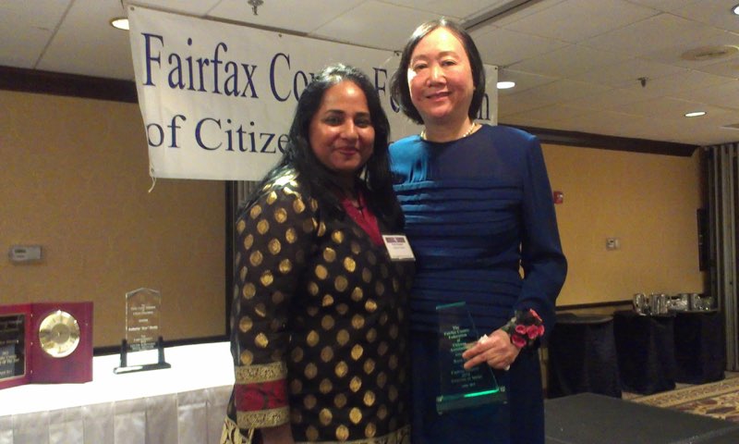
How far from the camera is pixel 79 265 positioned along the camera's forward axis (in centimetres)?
394

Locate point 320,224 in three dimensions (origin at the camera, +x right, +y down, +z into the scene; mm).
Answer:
(-94, 4, 1257)

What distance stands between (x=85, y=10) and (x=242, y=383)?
217cm

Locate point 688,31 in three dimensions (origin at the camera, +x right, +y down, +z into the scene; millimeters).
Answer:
(1550, -922, 3207)

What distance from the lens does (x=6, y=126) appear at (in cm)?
374

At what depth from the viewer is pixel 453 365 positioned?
4.12ft

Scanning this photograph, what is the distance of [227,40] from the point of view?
8.55ft

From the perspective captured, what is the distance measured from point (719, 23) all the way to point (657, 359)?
11.4 feet

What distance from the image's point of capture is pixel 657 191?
6973 millimetres

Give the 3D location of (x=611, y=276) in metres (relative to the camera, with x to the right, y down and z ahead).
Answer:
(2.34, 0.52, 6.37)

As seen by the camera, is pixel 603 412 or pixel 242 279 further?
pixel 603 412

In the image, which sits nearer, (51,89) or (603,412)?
(603,412)

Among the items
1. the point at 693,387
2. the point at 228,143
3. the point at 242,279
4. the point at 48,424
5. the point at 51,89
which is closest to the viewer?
the point at 242,279

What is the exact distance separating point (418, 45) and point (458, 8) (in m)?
1.58

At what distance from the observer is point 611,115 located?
5.31 meters

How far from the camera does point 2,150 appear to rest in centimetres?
373

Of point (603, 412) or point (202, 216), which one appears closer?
point (603, 412)

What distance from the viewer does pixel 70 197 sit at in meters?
3.92

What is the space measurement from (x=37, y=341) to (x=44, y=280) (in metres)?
2.23

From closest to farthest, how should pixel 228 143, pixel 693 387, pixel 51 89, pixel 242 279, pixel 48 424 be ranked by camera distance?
pixel 242 279 → pixel 48 424 → pixel 228 143 → pixel 51 89 → pixel 693 387

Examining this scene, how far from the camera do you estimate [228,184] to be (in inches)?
174

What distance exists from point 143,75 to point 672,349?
5.20 metres

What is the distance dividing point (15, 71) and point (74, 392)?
102 inches
